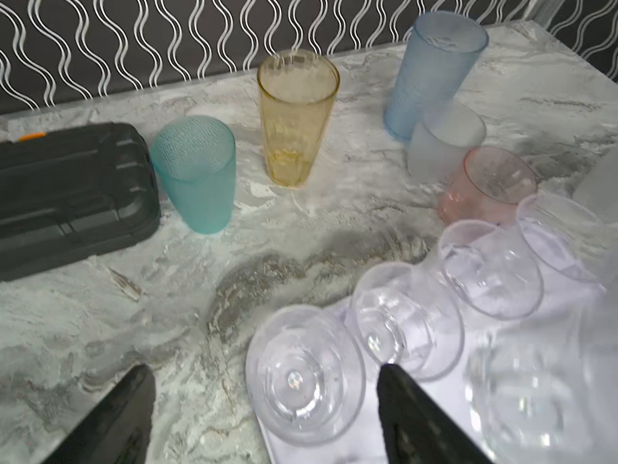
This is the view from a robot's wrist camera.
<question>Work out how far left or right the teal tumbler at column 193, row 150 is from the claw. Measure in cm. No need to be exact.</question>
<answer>Looks like 8 cm to the left.</answer>
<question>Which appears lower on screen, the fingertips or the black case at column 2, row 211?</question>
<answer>In the picture, the fingertips appear lower than the black case at column 2, row 211.</answer>
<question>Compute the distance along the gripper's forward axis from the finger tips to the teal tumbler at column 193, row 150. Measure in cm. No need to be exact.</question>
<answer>Around 27 cm to go.</answer>
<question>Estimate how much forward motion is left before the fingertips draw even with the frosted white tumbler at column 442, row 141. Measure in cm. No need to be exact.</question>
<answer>Still 29 cm.</answer>
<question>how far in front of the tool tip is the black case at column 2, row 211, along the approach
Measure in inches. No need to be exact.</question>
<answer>Around 8 in forward.</answer>
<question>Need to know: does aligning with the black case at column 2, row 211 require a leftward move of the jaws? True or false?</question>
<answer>true</answer>
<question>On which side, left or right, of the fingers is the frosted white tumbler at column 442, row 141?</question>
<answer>That's right.</answer>
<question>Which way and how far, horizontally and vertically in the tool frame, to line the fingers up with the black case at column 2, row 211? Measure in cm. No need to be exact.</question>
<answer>Shift 26 cm to the left and 6 cm down.</answer>
